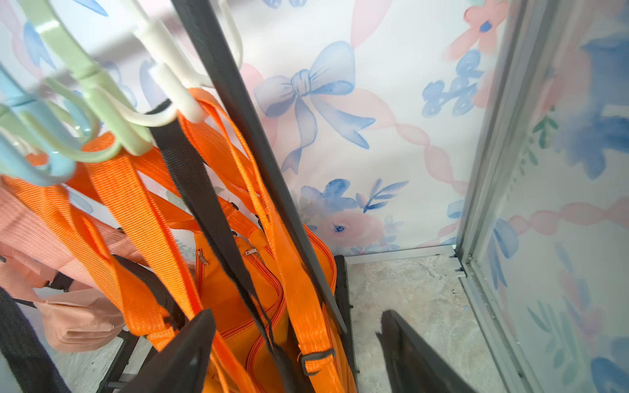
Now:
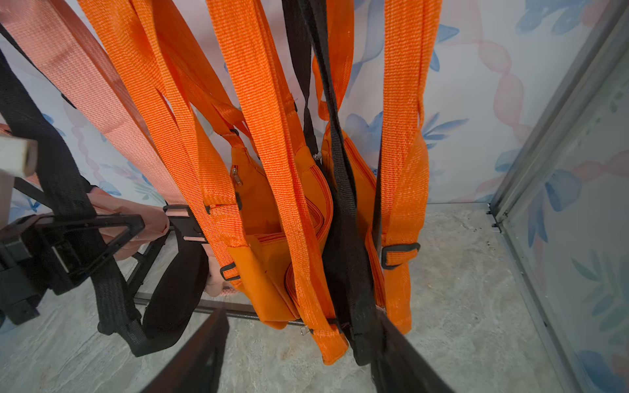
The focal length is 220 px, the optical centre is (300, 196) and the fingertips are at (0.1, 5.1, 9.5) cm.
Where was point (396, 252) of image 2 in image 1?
[313, 361]
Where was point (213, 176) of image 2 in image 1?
[137, 314]
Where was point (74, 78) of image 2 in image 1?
[27, 234]
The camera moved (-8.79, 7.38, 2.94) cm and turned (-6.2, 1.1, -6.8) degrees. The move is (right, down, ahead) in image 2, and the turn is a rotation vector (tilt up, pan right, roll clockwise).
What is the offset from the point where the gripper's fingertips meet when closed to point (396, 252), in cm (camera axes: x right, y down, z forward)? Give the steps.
Same point in image 1: (313, 361)
Lens distortion: small
With the camera's turn undone = (313, 361) rotated by (6.2, -1.1, 6.8) degrees = (291, 327)
Disparity in x = 291 - 396 = -105 px
Pixels from centre = 291 - 300 = -9 px
Depth = (focal length * move right - pixels from centre * move ahead) / disparity = (220 * (-8.79) - (-9) * 2.94) / (-105) = (-1933.8 - (-26.46)) / (-105) = -1907.34 / (-105) = 18.2 cm
Right of the camera ≈ 7.9 cm
Down from the camera ≈ 4.3 cm
From the fingertips = (right, down, depth) - fingertips = (7.9, 4.3, 18.2) - (0.1, 5.1, 9.5) = (7.8, -0.8, 8.7) cm
Between the fingers? no
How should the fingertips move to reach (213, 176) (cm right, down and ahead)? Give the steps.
Same point in image 1: (137, 314)
Lens distortion: small, but non-square pixels can throw off triangulation
Depth by eye ≈ 17.4 cm
Right of the camera = (x - centre x) * depth / focal length = (213 - 300) * 17.4 / 220 = -6.9 cm
Down from the camera = (y - centre y) * depth / focal length = (176 - 196) * 17.4 / 220 = -1.6 cm
From the fingertips = (right, down, depth) - fingertips = (-6.9, -1.6, 17.4) - (0.1, 5.1, 9.5) = (-7.0, -6.7, 7.9) cm
Between the fingers? no
